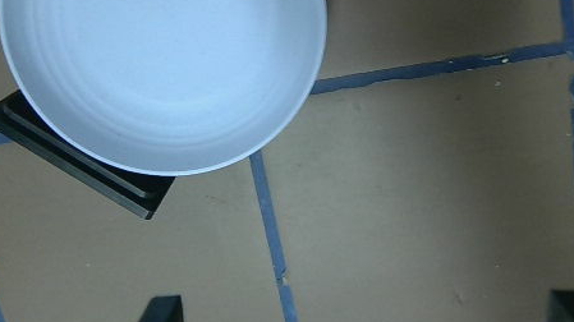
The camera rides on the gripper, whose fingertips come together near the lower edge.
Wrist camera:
**In the wrist camera image, what side-to-side and up-down translation aligns the tool tip with the blue plate at x=164, y=10 in centimetres?**
left 11.6, up 8.7

**Report the distance the blue plate at x=164, y=10 lies ahead of the fingertips along the gripper's heading. Answer in centimetres. Number only.**
25.2

